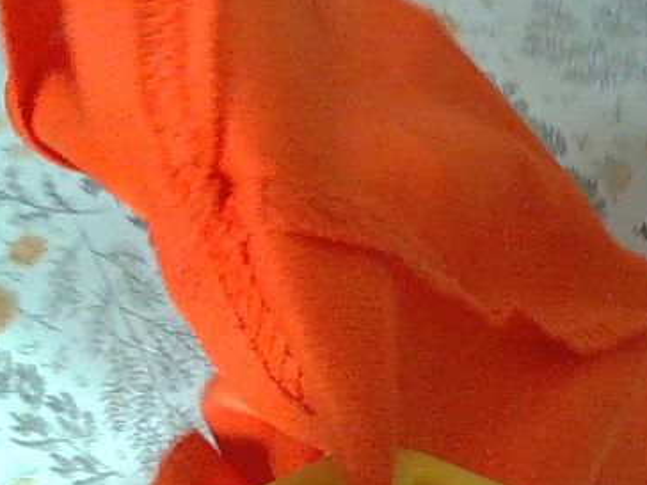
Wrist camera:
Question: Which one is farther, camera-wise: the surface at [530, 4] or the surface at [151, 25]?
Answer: the surface at [530, 4]

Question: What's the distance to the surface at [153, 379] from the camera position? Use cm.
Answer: ~38.7 centimetres

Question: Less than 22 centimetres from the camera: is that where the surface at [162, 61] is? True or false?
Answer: true

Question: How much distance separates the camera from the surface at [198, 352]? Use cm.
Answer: ~38.7 centimetres

